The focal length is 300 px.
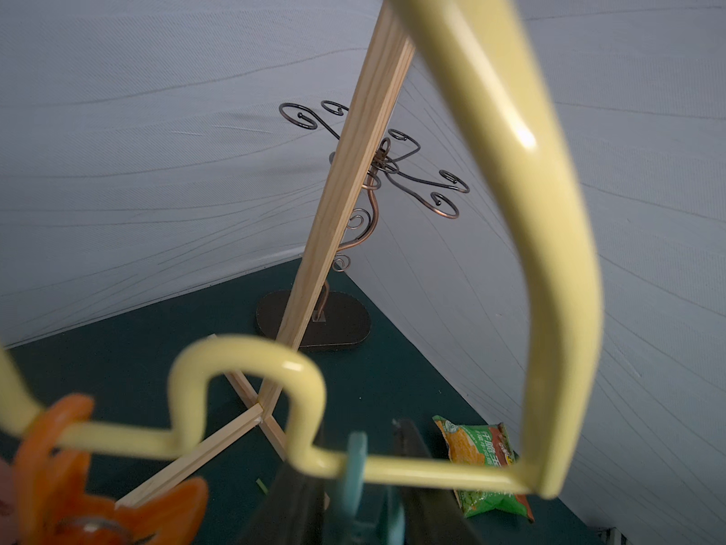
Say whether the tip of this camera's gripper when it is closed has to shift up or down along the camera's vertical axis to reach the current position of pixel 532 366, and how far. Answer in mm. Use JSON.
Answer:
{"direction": "up", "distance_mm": 29}

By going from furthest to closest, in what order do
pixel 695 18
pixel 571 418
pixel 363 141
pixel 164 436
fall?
pixel 695 18 → pixel 363 141 → pixel 164 436 → pixel 571 418

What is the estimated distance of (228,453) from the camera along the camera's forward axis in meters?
0.382

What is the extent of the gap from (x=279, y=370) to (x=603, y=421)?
59.9cm

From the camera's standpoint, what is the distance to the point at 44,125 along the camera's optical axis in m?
0.284

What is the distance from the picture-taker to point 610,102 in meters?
0.373

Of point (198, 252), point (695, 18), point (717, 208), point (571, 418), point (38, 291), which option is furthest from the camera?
point (198, 252)

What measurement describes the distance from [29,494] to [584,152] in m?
0.539

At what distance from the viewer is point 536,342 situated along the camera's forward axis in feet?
0.202

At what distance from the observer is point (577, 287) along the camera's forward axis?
52 mm

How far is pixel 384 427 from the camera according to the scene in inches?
18.98

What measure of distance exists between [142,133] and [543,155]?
16.87 inches

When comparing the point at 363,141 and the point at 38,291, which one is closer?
the point at 363,141

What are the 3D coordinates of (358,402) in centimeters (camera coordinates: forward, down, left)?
(49.4, 19.4, 0.8)

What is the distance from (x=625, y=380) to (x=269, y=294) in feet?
1.864

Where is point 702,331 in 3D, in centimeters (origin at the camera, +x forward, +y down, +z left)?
(37.8, 6.8, -41.9)

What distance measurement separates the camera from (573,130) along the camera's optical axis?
1.326 ft

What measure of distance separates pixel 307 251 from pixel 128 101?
10.11 inches

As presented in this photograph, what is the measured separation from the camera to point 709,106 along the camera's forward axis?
0.322 m

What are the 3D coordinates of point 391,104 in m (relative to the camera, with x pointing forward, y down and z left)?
(0.191, -0.100, -0.018)

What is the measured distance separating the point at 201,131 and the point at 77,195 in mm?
152

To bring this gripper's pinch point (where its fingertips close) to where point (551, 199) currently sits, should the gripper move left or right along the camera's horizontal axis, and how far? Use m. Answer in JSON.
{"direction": "right", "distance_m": 0.029}

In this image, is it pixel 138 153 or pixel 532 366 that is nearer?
pixel 532 366

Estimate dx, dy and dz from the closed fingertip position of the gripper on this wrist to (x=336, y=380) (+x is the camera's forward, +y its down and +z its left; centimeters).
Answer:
(40.8, 11.7, 4.3)

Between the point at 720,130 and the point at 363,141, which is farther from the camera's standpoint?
the point at 720,130

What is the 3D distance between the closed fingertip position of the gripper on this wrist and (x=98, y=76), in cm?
38.9

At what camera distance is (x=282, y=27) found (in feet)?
1.203
